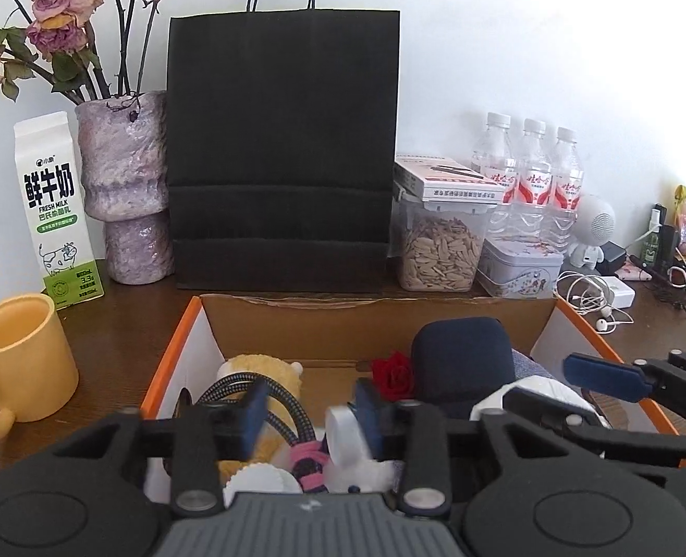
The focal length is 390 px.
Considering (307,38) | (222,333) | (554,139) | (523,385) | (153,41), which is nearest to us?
(523,385)

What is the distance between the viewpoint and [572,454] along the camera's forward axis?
6.7 centimetres

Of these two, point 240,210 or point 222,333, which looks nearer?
point 222,333

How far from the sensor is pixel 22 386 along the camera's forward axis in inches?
8.53

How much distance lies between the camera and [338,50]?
13.99 inches

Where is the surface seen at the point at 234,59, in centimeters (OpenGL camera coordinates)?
(-11.0, 23.5, -35.6)

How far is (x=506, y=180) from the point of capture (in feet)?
1.604

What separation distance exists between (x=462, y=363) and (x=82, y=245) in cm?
41.7

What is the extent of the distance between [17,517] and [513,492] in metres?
0.086

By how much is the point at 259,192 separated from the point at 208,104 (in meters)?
0.115

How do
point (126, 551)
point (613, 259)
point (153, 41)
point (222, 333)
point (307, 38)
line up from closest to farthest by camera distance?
point (126, 551)
point (222, 333)
point (307, 38)
point (153, 41)
point (613, 259)

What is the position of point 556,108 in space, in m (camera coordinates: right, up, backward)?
(0.330, 0.259, -0.491)

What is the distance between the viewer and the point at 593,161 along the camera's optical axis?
0.528 metres

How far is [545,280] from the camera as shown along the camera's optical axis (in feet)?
1.528

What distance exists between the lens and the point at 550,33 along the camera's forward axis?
0.439m

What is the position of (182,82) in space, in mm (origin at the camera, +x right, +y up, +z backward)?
(-169, 215, -358)

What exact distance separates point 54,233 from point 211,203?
193 millimetres

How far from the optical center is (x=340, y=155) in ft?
1.323

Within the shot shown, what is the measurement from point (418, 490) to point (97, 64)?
448mm

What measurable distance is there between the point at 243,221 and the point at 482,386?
1.026 ft

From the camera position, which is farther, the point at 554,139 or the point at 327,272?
the point at 554,139

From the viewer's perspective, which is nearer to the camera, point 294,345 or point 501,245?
point 294,345

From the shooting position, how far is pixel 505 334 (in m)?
0.263
